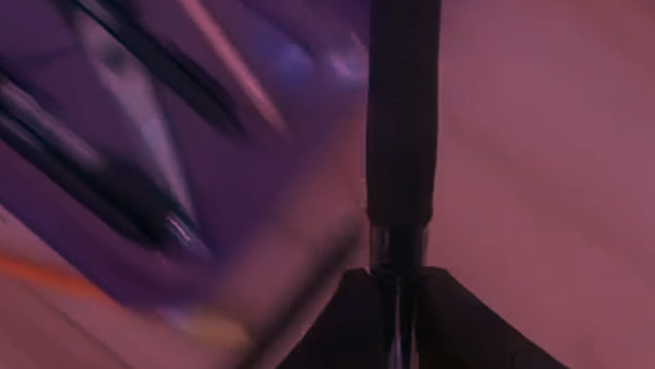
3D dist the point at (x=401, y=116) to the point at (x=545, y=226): 15.1 cm
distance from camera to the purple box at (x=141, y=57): 23.0 cm
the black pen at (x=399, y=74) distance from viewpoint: 9.1 cm
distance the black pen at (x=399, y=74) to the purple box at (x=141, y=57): 16.5 cm
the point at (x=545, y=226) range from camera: 22.2 cm
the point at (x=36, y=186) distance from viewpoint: 23.7 cm
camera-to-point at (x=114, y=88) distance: 23.2 cm
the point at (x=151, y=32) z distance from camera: 23.4 cm
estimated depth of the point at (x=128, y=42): 23.0 cm
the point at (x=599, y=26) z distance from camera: 22.3 cm
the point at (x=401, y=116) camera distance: 9.1 cm
